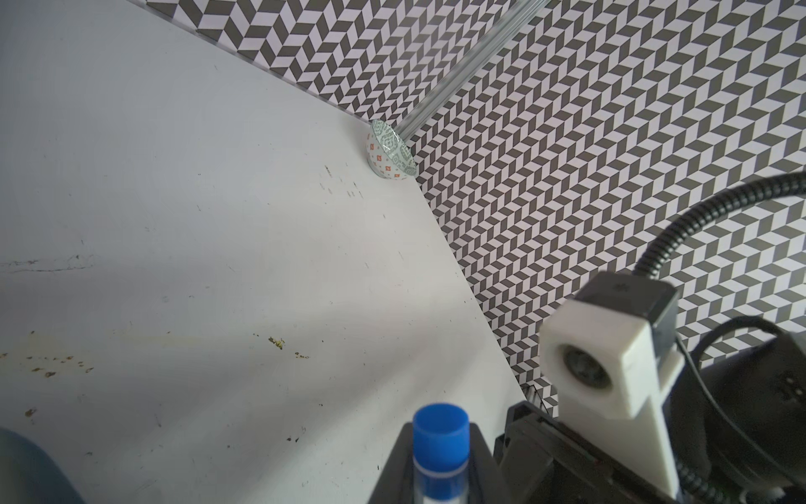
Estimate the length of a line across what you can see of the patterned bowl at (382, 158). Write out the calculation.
Actual size ~ 11.9 cm
Edge pixels: (375, 120), (398, 178)
Apparent size = sqrt((398 - 375)**2 + (178 - 120)**2) = 62 px
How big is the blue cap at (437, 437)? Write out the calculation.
Actual size ~ 1.5 cm
Edge pixels: (413, 437), (469, 437)
Apparent size = 469 - 413 = 56 px
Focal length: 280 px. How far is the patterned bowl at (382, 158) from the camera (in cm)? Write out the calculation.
Depth = focal length * actual size / apparent size = 280 * 11.9 / 62 = 53.7 cm
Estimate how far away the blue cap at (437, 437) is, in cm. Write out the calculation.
Depth = focal length * actual size / apparent size = 280 * 1.5 / 56 = 7.5 cm
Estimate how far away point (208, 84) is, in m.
0.336
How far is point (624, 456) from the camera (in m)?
0.125
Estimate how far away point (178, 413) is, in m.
0.191
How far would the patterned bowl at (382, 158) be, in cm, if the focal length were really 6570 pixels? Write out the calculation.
Depth = focal length * actual size / apparent size = 6570 * 11.9 / 62 = 1261.0 cm
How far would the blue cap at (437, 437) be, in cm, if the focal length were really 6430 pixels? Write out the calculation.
Depth = focal length * actual size / apparent size = 6430 * 1.5 / 56 = 172.2 cm
